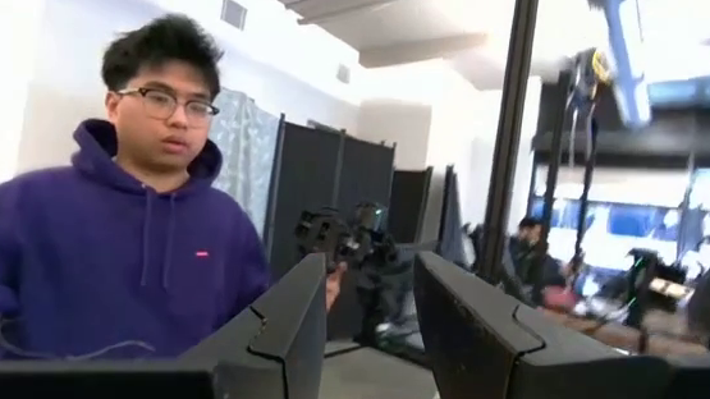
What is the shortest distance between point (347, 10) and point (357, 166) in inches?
53.70

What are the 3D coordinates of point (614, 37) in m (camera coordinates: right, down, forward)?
(1.643, -1.025, 2.696)

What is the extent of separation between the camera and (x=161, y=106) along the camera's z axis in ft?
1.854

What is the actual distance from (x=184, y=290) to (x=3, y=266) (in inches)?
8.69

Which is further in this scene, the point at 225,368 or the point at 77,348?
the point at 77,348

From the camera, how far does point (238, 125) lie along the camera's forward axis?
8.900ft

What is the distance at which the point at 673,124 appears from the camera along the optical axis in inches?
137.54

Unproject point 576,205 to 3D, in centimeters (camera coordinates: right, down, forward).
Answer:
(148.2, 4.0, 284.1)

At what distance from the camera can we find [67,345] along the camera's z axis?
51.0cm

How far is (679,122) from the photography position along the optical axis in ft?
11.428

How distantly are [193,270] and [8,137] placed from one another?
2.683 metres

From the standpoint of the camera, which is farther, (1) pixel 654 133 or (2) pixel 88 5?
(1) pixel 654 133

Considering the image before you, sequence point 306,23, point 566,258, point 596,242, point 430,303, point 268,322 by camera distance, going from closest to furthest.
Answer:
1. point 268,322
2. point 430,303
3. point 566,258
4. point 596,242
5. point 306,23

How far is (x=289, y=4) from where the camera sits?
3.667 meters

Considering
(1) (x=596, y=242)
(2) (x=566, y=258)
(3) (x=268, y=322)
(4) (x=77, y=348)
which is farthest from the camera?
(1) (x=596, y=242)

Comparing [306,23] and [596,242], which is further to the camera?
[306,23]

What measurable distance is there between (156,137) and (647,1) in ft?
11.002

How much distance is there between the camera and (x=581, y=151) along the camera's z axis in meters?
2.879

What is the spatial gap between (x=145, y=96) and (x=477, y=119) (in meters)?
4.176

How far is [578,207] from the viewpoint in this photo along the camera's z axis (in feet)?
9.200

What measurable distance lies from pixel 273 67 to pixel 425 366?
3260mm

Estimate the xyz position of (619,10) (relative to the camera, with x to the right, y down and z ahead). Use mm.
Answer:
(1577, -1125, 2539)

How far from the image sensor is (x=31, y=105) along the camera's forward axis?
8.219 ft
